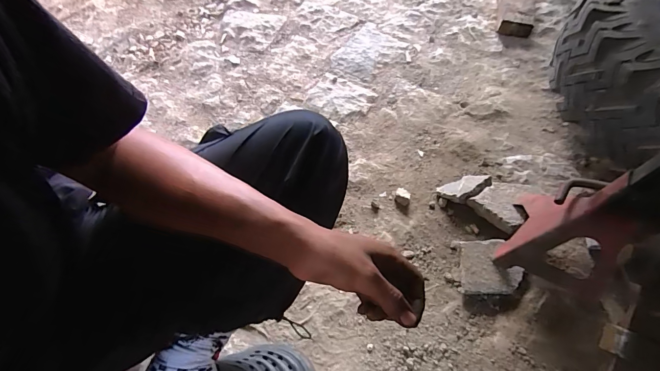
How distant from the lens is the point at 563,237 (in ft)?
1.778

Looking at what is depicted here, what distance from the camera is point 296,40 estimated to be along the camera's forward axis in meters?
1.025

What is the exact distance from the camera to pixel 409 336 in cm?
60.4

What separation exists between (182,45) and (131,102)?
2.726 ft

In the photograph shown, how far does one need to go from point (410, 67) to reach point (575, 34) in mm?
374

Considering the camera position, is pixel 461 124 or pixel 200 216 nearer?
pixel 200 216

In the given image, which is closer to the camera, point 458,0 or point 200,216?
point 200,216

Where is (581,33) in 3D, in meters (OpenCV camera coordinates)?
(0.510, -0.309, 0.709)

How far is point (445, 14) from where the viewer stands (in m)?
1.061

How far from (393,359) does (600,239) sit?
367mm

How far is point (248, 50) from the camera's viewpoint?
1010 mm

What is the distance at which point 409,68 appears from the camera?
0.962 metres

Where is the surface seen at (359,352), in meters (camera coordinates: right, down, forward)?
(0.049, 0.283, 0.592)

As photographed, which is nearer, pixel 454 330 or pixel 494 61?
pixel 454 330

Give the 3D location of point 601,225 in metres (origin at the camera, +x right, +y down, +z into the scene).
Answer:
(0.386, 0.057, 0.497)

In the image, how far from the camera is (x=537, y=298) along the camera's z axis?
1.980 ft

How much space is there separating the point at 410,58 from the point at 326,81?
24.6 centimetres

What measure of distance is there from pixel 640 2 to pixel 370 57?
22.27 inches

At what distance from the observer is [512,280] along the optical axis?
61.4cm

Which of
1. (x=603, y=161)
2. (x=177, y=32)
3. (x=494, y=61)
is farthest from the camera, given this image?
(x=177, y=32)

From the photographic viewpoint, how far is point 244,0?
43.87 inches

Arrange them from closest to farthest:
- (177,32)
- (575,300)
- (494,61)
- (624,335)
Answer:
1. (624,335)
2. (575,300)
3. (494,61)
4. (177,32)

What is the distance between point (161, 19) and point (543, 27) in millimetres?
1144
